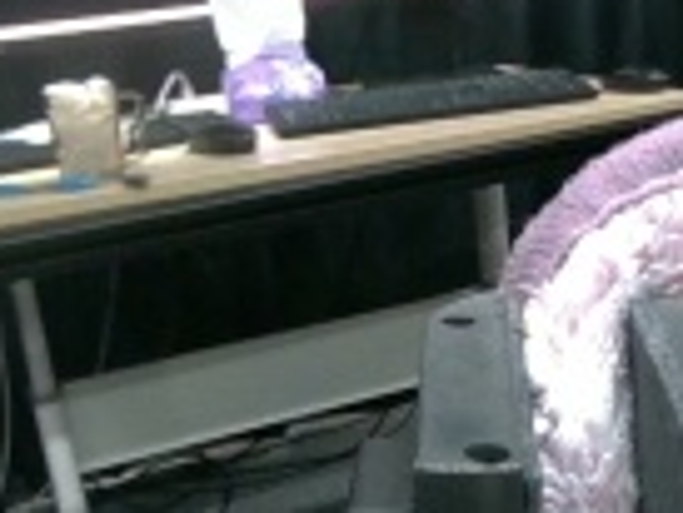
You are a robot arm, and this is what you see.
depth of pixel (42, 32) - 5 feet
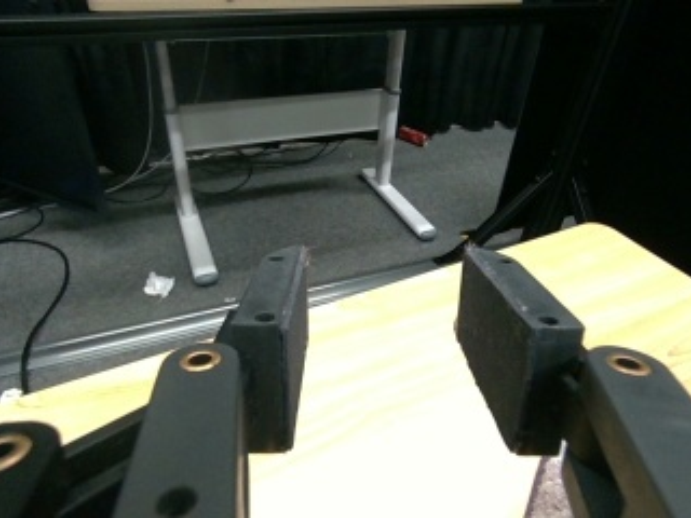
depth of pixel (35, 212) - 5 feet
